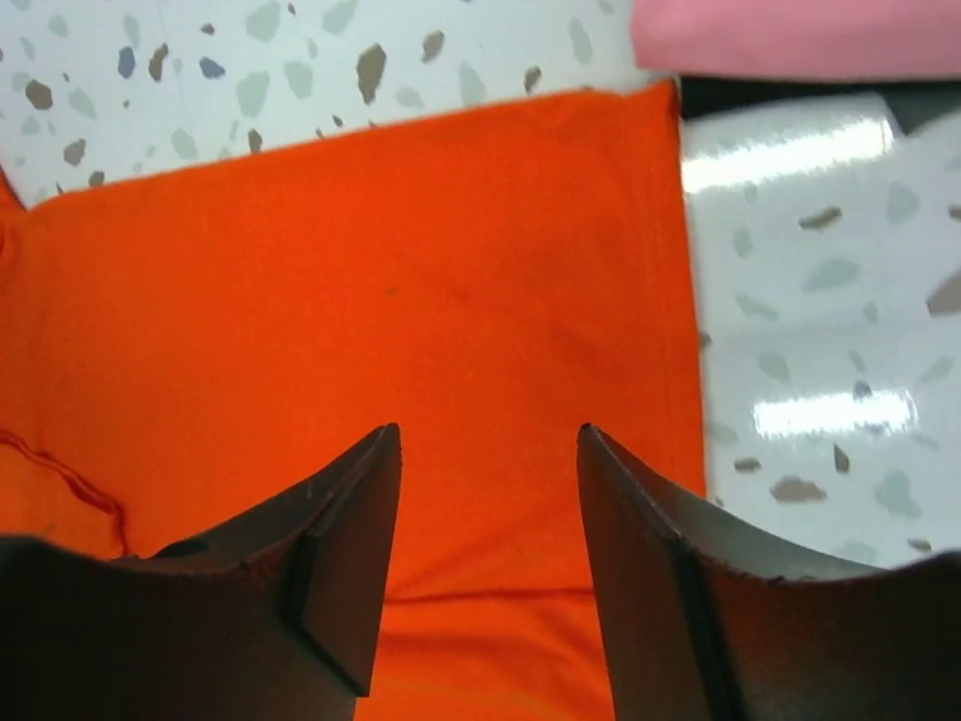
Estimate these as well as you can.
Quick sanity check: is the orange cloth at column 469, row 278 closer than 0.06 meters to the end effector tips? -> No.
